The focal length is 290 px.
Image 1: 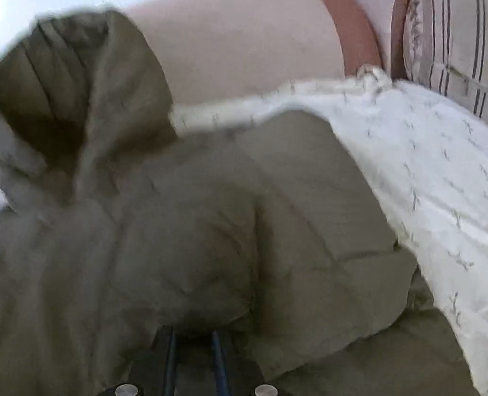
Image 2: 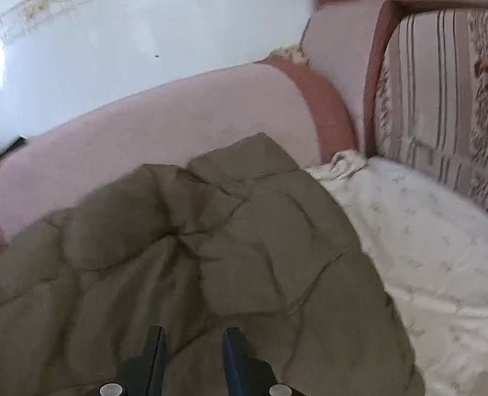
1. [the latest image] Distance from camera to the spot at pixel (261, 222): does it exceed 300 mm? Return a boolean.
False
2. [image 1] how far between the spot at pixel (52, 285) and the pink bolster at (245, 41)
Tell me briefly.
approx 420 mm
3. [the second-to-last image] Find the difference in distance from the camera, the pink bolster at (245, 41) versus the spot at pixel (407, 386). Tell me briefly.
302 mm more distance.
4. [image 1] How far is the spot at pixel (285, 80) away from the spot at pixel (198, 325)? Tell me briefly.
Roughly 414 mm.
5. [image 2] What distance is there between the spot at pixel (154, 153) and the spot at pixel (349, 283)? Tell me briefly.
Estimated: 393 mm.
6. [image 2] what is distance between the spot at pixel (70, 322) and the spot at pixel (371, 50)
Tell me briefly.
Looks like 640 mm.
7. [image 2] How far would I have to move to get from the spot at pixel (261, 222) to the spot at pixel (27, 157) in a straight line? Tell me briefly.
They're about 510 mm apart.
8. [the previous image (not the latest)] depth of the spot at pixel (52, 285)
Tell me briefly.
130 mm or so.
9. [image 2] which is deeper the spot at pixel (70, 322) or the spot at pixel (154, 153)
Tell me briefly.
That would be the spot at pixel (154, 153).
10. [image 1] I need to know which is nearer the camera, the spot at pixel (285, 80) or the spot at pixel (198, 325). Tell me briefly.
The spot at pixel (198, 325) is the nearer one.
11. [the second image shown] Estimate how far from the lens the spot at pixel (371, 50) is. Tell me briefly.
Estimated at 500 mm.
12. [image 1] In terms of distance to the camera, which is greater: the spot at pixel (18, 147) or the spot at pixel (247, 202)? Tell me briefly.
The spot at pixel (18, 147) is the more distant one.
